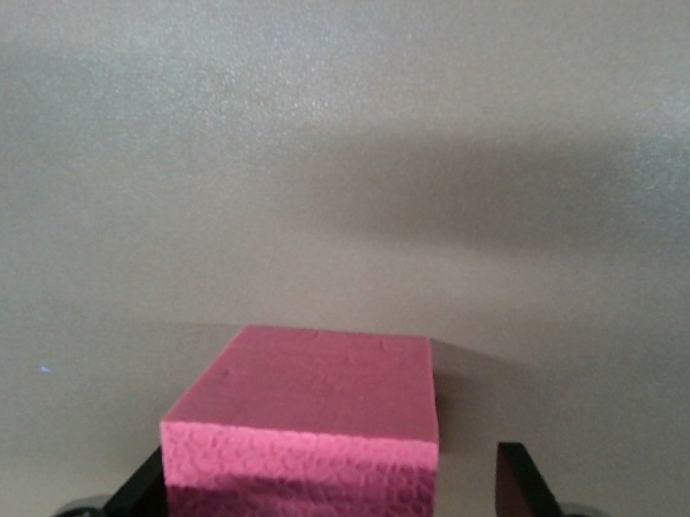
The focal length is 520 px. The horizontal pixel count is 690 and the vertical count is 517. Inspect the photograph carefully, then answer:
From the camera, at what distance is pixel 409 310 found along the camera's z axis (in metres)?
0.159

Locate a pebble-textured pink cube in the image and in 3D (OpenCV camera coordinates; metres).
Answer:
[307, 463], at (-0.008, 0.044, 0.109)

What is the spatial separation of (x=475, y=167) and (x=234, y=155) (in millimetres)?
71

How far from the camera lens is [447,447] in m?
0.168

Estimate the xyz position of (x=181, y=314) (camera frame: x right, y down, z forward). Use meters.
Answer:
(-0.053, 0.018, 0.169)

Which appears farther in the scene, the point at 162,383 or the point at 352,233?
the point at 162,383

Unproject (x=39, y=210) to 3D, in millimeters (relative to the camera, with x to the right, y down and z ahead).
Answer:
(-95, -15, 167)

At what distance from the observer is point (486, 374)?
16.1 cm

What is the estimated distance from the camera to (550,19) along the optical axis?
0.135 metres

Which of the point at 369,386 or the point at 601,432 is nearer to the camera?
the point at 369,386

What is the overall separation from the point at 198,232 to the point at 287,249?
2.8 cm

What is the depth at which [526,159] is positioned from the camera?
5.67 inches

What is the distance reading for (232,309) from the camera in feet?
0.546

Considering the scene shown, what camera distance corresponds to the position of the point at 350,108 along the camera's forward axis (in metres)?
0.147

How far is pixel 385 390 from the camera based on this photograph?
127 mm

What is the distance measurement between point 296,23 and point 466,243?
0.257 ft

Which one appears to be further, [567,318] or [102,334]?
[102,334]
